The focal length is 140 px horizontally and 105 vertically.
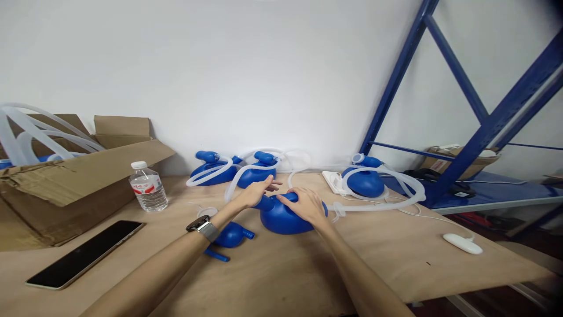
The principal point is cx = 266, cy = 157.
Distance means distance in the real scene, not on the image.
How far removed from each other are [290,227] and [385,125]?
953mm

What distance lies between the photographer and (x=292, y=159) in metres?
0.779

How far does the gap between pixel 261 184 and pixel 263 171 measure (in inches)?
11.19

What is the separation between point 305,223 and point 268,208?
0.363 ft

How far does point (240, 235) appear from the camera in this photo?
336mm

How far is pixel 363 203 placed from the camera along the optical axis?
1.749 feet

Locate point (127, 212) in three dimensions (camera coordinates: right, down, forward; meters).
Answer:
(-0.470, 0.245, 0.459)

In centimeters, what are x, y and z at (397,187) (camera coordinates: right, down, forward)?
(64.3, 19.8, 66.5)

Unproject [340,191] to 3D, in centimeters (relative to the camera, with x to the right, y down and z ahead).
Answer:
(31.4, 19.0, 57.8)

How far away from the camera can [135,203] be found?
505mm

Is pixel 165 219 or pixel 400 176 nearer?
pixel 165 219

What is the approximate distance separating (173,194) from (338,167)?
89.2cm

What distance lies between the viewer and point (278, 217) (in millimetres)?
372

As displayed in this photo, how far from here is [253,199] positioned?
1.041ft

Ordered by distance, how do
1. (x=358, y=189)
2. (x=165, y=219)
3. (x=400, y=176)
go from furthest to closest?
(x=358, y=189), (x=400, y=176), (x=165, y=219)

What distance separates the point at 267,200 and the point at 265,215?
62 millimetres

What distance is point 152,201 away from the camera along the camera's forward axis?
425 millimetres

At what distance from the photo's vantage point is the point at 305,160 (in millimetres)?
784

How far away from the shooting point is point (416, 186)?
1.435 feet

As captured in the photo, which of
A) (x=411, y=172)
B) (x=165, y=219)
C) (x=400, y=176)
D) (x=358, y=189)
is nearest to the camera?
(x=165, y=219)

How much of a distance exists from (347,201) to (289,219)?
0.321m

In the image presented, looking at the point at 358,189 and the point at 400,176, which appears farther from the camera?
the point at 358,189
